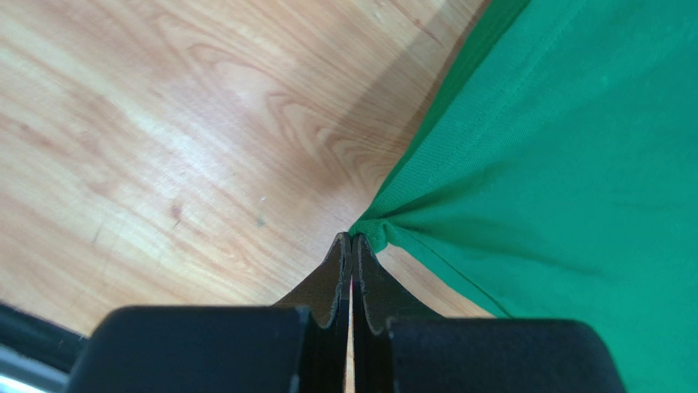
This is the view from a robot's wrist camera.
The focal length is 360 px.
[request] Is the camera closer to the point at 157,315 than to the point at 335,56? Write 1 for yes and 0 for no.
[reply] 1
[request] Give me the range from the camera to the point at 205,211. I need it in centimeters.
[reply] 19.5 centimeters.
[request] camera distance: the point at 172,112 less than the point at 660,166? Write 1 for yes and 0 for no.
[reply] 1
